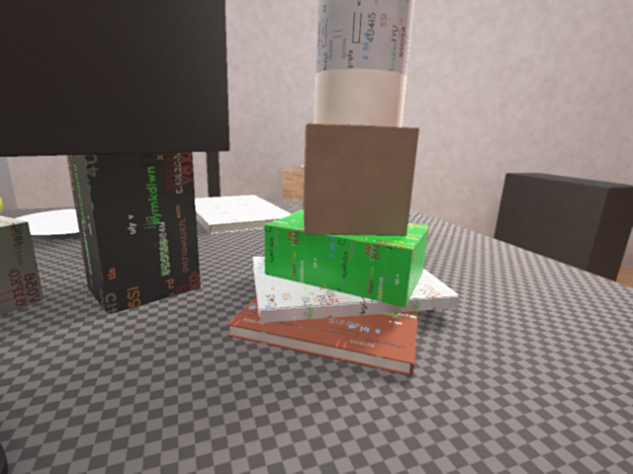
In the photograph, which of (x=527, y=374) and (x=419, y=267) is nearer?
(x=527, y=374)

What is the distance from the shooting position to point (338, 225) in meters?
0.30

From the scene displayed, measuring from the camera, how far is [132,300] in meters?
0.32

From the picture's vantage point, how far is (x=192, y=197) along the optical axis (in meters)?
0.33

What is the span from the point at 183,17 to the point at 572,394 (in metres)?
0.37

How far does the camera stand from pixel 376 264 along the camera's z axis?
0.29 m

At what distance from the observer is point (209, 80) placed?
276 millimetres

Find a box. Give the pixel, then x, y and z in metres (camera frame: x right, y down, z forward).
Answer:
(358,179), at (0.034, -0.047, 0.289)

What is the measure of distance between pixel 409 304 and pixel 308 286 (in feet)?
0.30

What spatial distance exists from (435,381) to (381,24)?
0.25 metres

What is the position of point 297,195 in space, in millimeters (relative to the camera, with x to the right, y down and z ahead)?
(-112, -245, 2065)

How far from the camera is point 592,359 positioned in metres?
0.27

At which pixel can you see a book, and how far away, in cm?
[235,213], 61.2 cm

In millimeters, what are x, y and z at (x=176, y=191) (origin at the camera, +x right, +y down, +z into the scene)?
(-126, -41, 319)

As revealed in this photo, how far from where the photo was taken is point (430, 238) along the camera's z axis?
568 mm

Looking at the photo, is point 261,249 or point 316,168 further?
point 261,249

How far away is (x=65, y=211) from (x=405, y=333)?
1.917ft

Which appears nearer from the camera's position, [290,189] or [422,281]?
[422,281]

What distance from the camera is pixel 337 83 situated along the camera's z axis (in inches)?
10.75
